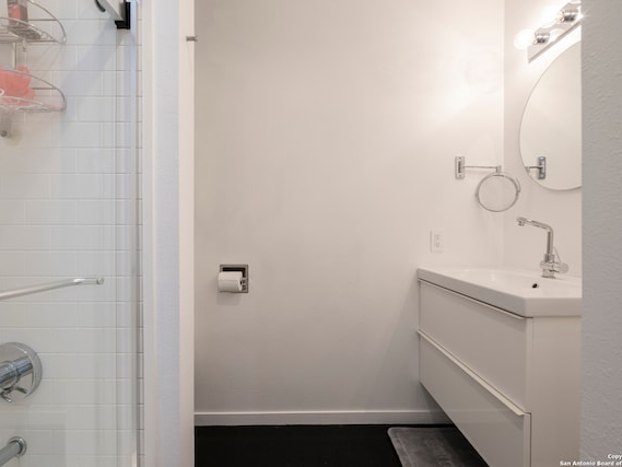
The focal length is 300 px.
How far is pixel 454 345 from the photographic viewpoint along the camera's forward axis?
1.29 metres

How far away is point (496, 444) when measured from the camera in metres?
1.02

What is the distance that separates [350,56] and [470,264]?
1.30 meters

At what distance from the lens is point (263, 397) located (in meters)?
1.61

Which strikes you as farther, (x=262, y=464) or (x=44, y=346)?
(x=262, y=464)

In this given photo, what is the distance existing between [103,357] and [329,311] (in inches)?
40.9

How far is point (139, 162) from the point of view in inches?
35.6

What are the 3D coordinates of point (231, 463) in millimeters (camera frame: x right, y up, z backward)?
(-366, -1049, -1362)

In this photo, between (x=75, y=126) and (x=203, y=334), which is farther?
(x=203, y=334)

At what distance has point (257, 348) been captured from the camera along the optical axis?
1.61m

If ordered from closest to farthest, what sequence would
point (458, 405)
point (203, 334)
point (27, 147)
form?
point (27, 147)
point (458, 405)
point (203, 334)

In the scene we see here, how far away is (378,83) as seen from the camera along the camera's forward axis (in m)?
1.62

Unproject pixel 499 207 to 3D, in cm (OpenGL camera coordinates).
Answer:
(99, 14, -161)

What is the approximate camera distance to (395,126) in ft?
5.37

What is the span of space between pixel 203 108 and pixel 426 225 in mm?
1354

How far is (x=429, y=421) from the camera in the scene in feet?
5.36

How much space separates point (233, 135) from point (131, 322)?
105 cm

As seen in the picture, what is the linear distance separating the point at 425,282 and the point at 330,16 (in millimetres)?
1494

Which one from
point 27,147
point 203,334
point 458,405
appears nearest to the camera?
point 27,147

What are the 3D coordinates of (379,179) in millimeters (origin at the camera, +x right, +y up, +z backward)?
(373, 292, -1639)

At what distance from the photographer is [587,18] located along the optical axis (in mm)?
480

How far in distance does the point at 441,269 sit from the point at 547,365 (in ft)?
2.37
